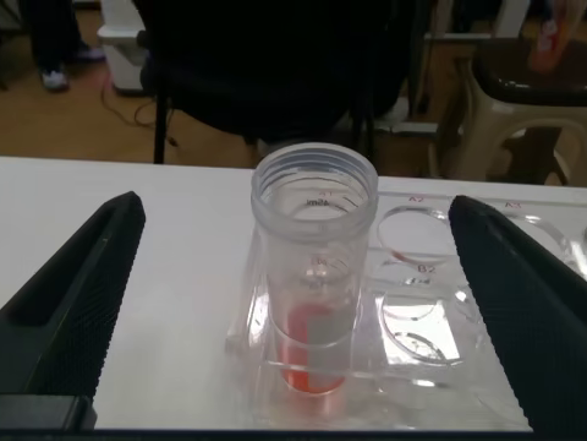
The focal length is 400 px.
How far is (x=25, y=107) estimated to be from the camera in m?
1.841

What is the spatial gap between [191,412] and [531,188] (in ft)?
0.829

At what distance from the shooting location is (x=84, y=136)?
1.641 metres

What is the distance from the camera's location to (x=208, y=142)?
158.6cm

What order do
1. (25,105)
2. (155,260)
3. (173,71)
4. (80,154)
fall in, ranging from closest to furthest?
(155,260) < (173,71) < (80,154) < (25,105)

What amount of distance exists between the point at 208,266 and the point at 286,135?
2.282ft

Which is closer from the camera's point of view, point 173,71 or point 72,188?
point 72,188

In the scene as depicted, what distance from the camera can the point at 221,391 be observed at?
18.0 cm

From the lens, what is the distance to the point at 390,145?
1538mm

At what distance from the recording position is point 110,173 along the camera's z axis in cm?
29.7

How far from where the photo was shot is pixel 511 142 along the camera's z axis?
1295 mm

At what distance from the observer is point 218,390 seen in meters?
0.181

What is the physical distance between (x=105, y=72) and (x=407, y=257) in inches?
89.92

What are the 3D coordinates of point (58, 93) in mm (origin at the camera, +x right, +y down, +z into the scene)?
(-1188, -639, 1921)

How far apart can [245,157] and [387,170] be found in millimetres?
526

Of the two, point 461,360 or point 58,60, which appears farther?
point 58,60

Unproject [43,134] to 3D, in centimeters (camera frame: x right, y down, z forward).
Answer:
(-109.9, -37.9, 166.7)

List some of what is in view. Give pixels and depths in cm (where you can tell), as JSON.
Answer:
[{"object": "clear rack", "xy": [454, 292]}, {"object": "red test tube", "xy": [313, 257], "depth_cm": 9.3}]
